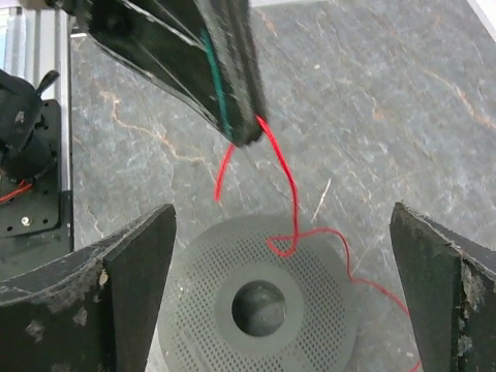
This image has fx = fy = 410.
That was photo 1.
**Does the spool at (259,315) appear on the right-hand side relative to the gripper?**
no

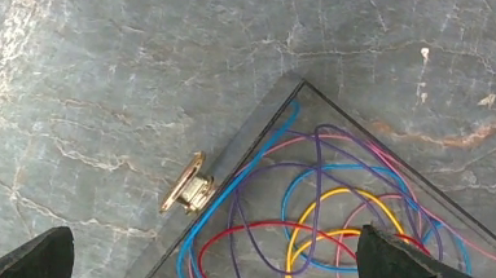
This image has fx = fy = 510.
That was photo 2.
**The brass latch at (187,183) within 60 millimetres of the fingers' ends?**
no

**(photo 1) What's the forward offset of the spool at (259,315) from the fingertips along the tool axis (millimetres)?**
~81 millimetres

